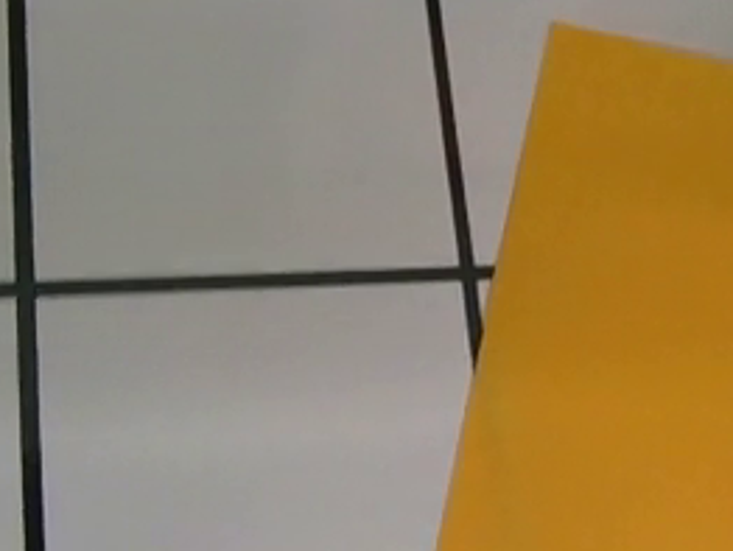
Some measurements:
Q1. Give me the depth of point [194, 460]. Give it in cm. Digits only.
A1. 24.9

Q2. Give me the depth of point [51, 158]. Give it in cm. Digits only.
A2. 26.7

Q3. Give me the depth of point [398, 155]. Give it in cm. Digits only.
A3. 28.1

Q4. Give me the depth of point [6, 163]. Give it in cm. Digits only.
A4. 26.5

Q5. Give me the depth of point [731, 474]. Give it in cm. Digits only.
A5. 26.8

